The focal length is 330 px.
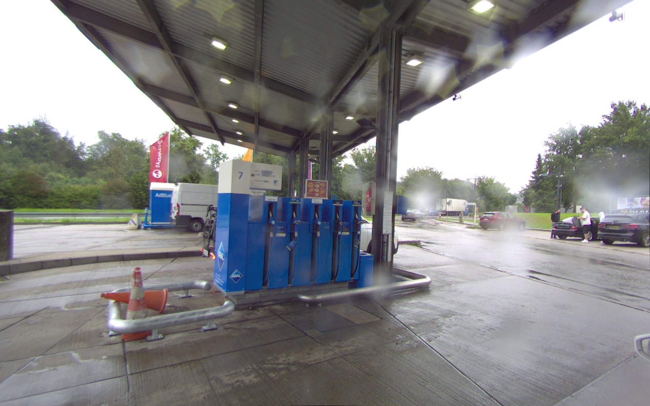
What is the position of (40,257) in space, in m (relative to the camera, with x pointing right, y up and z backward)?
(-6.31, -1.11, -7.34)

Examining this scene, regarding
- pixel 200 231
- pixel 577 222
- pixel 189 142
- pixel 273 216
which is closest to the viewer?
pixel 273 216

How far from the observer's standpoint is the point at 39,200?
3532 centimetres

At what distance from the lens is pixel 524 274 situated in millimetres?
7502

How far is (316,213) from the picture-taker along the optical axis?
5245 millimetres

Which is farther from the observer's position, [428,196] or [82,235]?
[428,196]

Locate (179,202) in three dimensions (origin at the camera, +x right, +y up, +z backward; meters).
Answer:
(-7.43, 0.15, -16.75)

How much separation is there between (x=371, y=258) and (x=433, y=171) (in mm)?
76026

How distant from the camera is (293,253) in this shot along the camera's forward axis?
16.5 feet

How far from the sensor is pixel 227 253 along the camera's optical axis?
4572 mm

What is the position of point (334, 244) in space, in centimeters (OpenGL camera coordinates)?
(11, -63, -554)

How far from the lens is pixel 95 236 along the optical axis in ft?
42.9

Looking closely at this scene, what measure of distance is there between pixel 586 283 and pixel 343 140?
15.2m

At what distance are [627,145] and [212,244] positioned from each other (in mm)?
52619

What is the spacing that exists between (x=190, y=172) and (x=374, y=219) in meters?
39.9

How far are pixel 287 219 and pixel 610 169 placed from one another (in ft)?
190

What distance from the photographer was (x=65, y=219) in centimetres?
2071

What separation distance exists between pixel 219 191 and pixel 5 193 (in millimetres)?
42099

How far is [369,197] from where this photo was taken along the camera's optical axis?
20.7ft

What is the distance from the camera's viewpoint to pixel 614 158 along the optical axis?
1849 inches

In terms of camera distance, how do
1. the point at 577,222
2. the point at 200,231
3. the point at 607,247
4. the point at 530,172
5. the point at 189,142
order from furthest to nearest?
1. the point at 530,172
2. the point at 189,142
3. the point at 577,222
4. the point at 607,247
5. the point at 200,231

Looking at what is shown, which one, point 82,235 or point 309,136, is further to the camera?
point 309,136

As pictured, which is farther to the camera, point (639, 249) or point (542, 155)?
point (542, 155)
